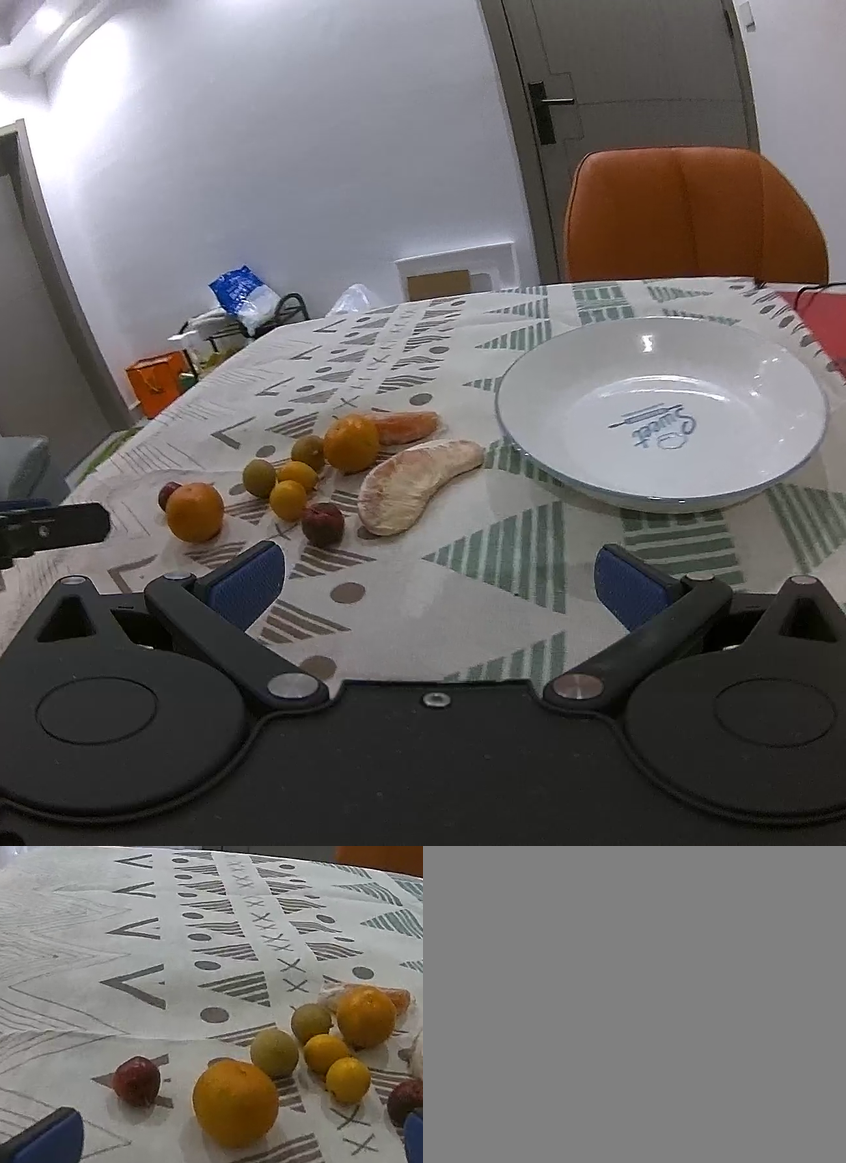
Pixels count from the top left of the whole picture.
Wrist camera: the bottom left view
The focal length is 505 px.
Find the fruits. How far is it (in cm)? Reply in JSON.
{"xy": [313, 1049], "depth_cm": 29.0}
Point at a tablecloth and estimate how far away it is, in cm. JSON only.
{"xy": [14, 975], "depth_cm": 32.4}
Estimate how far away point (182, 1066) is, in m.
0.284
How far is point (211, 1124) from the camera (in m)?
0.228
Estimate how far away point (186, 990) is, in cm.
33.9
